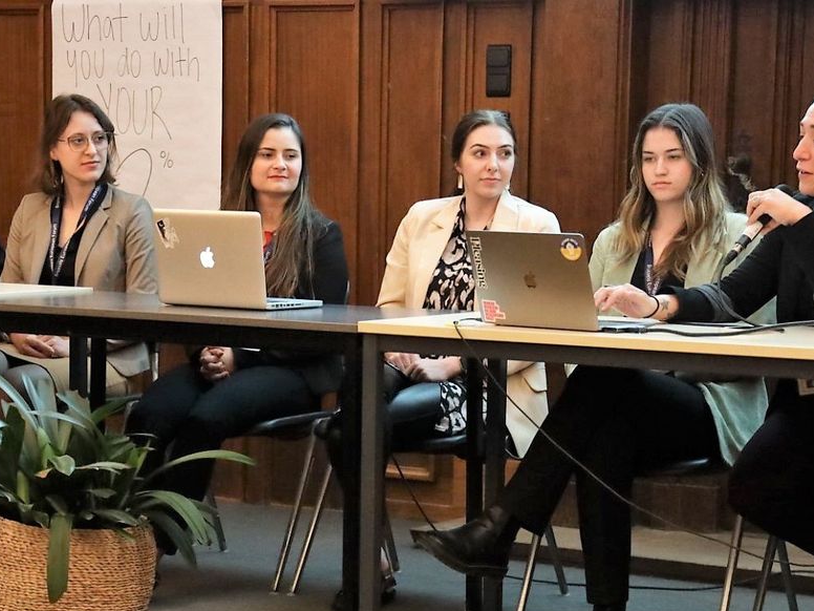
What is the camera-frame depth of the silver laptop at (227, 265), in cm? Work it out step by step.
Opposite edges: (159, 298), (322, 303)
Real size parallel to the image plane ≈ 37.3 cm
Size in the image = √((322 − 159)² + (303 − 298)²) = 163 px
Focal length ≈ 1590 px
Depth = focal length × real size / size in the image = 1590 × 37.3 / 163 = 363.8 cm
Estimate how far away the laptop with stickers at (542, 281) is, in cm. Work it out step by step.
Opposite edges: (474, 290), (595, 290)
Real size parallel to the image plane ≈ 24.0 cm
Size in the image = 595 − 474 = 121 px
Depth = focal length × real size / size in the image = 1590 × 24.0 / 121 = 315.4 cm
